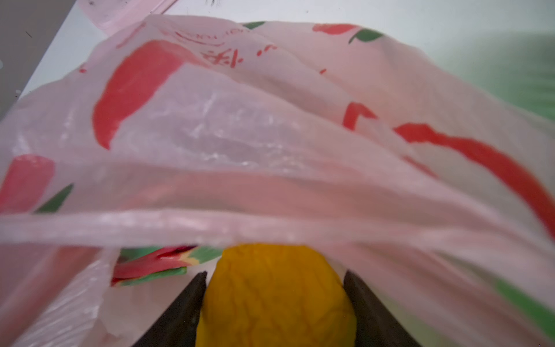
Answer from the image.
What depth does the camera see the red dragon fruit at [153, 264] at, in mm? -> 122 millimetres.
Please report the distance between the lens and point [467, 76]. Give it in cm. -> 17.6 centimetres.
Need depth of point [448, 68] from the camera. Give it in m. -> 0.181 metres.
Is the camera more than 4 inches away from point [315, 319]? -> No.
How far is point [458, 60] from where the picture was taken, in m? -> 0.182 metres.
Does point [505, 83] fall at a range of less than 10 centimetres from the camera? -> No.
